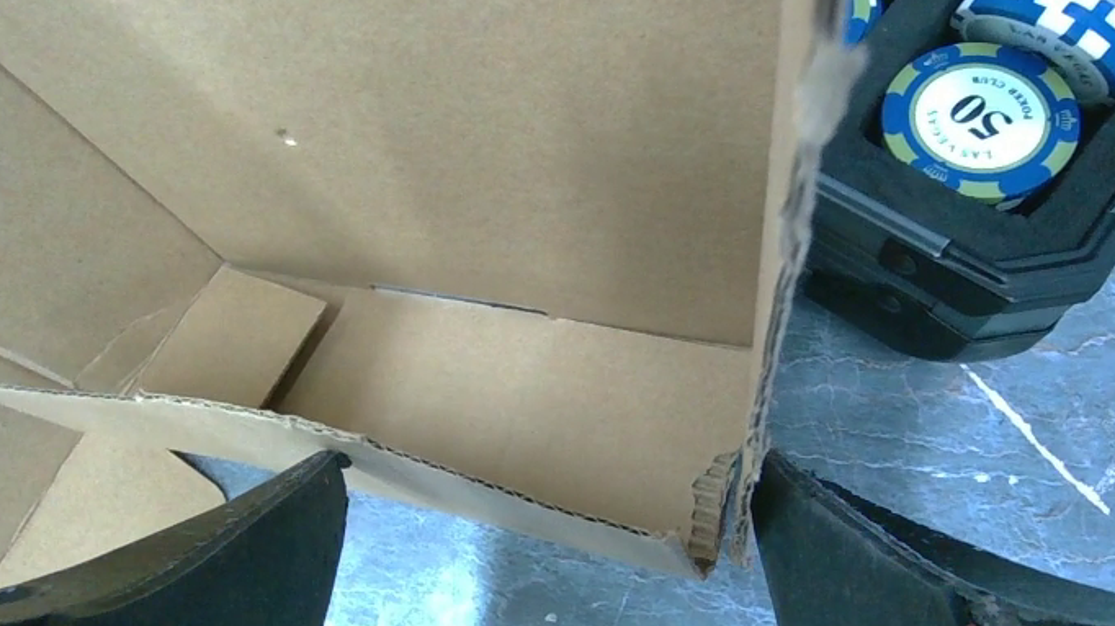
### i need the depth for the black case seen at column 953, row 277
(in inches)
Depth: 5.5 in.

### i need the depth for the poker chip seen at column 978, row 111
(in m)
0.152 m, roughly.

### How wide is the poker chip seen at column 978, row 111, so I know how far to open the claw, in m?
Looks like 0.039 m.

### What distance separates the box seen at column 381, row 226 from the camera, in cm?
Around 18.6 cm.

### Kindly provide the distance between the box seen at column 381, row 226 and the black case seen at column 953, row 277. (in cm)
Roughly 13.5 cm.

